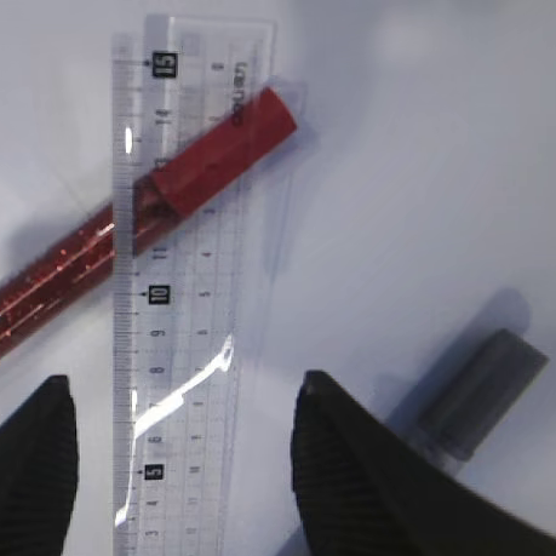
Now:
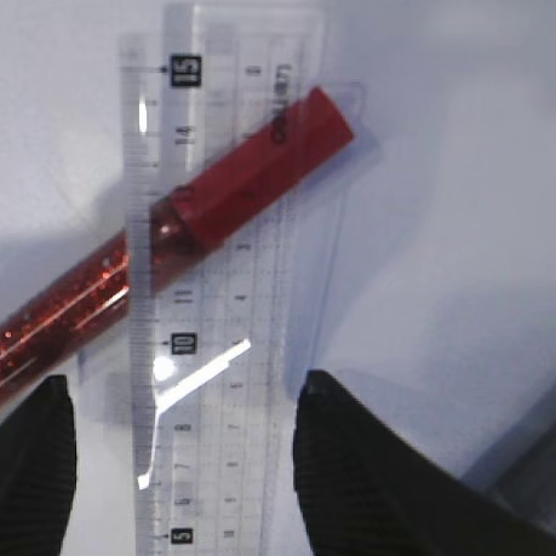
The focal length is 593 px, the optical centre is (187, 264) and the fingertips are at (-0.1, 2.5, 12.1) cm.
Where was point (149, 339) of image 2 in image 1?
[130, 290]
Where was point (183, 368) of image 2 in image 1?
[159, 317]
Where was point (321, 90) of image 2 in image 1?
[271, 89]
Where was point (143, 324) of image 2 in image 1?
[125, 276]
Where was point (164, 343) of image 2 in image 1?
[142, 294]
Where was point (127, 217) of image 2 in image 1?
[114, 184]
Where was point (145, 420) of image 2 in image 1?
[125, 364]
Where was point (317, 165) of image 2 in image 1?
[269, 147]
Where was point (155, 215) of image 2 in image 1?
[138, 182]
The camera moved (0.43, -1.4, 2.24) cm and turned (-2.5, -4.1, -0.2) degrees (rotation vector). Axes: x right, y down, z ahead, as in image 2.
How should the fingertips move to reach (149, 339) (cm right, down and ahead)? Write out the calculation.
Match in image 1: (130, 290)
Lens distortion: small
Corrected for the turn = (130, 290) rotated by (2.5, 4.1, 0.2) degrees = (173, 264)
Disparity in y = 264 − 339 = -75 px
Pixels from centre = 264 − 264 = 0 px
Depth = (focal length × move down − pixels from centre × move ahead) ÷ disparity = (593 × (-1.4) − 0 × 2.24) ÷ (-75) = (-830.2 − 0) ÷ (-75) = -830.2 ÷ (-75) = 11.1 cm
Right of the camera = (x − centre x) × depth ÷ focal length = (149 − 187) × 11.1 ÷ 593 = -0.7 cm
Down from the camera = (y − centre y) × depth ÷ focal length = (339 − 264) × 11.1 ÷ 593 = 1.4 cm
Offset = (right, down, depth) − fingertips = (-0.7, 1.4, 11.1) − (-0.1, 2.5, 12.1) = (-0.6, -1.1, -1.0) cm
Would the fingertips close on that exact spot? maybe
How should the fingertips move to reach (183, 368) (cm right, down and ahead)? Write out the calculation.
Match in image 1: (159, 317)
Lens distortion: small
Corrected for the turn = (159, 317) rotated by (2.5, 4.1, 0.2) degrees = (201, 291)
Disparity in y = 291 − 368 = -77 px
Pixels from centre = 291 − 264 = 27 px
Depth = (focal length × move down − pixels from centre × move ahead) ÷ disparity = (593 × (-1.4) − 27 × 2.24) ÷ (-77) = (-830.2 − 60.48) ÷ (-77) = -890.68 ÷ (-77) = 11.6 cm
Right of the camera = (x − centre x) × depth ÷ focal length = (183 − 187) × 11.6 ÷ 593 = -0.1 cm
Down from the camera = (y − centre y) × depth ÷ focal length = (368 − 264) × 11.6 ÷ 593 = 2.0 cm
Offset = (right, down, depth) − fingertips = (-0.1, 2.0, 11.6) − (-0.1, 2.5, 12.1) = (0.0, -0.5, -0.5) cm
Would the fingertips close on that exact spot? yes
